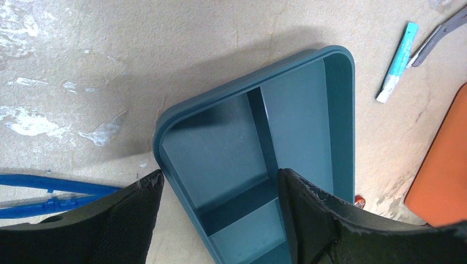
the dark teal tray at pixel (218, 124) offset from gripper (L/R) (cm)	0.6 to the left
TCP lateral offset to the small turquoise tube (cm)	16.7 to the right
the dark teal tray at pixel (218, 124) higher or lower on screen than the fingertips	higher
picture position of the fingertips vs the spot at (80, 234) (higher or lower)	higher
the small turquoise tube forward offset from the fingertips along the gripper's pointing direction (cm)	12.8
